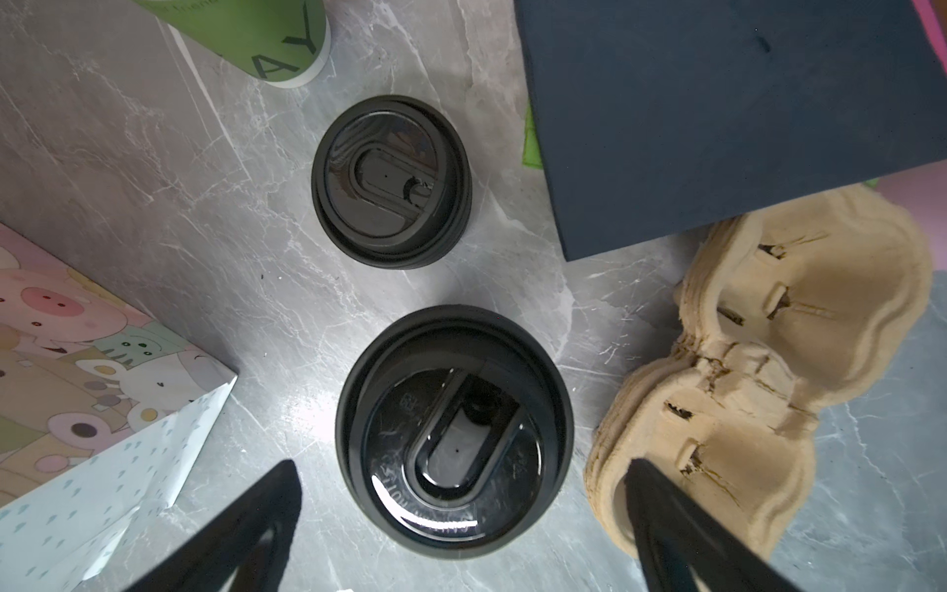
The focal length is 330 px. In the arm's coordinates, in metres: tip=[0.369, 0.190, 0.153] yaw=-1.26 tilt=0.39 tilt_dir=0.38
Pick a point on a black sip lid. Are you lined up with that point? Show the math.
Black sip lid: at (453, 430)
Going straight down, the gripper lands at: (460, 445)
Offset right in the image ≈ -0.002 m
Offset up in the image ≈ 0.005 m
Image right, in the arm's axes = (cos(yaw), sin(yaw)) = (cos(-1.26), sin(-1.26)) = (0.306, -0.952)
Image up, in the arm's axes = (-sin(yaw), cos(yaw)) = (0.952, 0.306)
Move = offset right × image right + offset up × image up = -0.002 × (0.306, -0.952) + 0.005 × (0.952, 0.306) = (0.004, 0.003) m
Goal = tip + move = (0.369, 0.190) + (0.004, 0.003) = (0.373, 0.193) m
Distance to move = √(0.004² + 0.003²) = 0.005 m
Lined up (within 0.02 m)? 0.005 < 0.02, so yes
